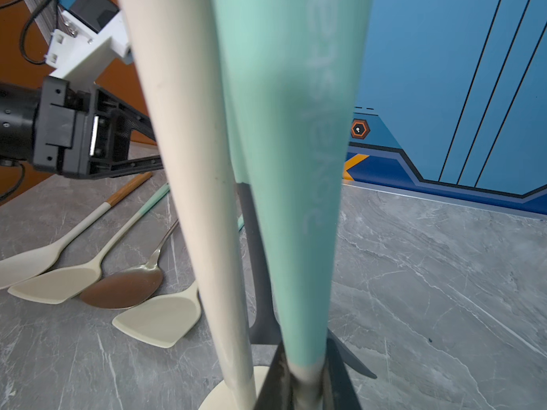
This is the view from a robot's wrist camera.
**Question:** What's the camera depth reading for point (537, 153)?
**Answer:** 0.440 metres

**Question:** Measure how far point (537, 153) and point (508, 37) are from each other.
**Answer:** 0.214 metres

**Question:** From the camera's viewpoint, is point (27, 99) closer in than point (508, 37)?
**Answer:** yes

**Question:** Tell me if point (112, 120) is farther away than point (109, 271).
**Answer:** no

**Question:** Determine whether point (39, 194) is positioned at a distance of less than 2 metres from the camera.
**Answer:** yes

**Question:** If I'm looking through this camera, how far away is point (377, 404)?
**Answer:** 0.299 metres

